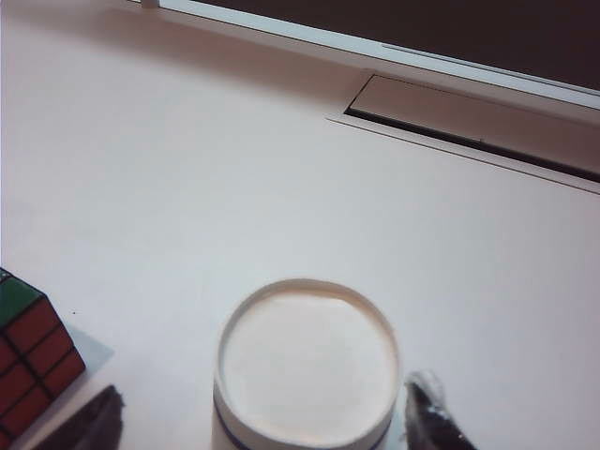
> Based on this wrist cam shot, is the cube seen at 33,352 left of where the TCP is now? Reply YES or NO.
YES
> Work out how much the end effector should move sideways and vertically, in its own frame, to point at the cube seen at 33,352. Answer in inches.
Move the gripper 3.9 inches to the left and 1.9 inches down.
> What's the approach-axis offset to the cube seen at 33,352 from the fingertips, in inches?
Estimated 2.0 inches.
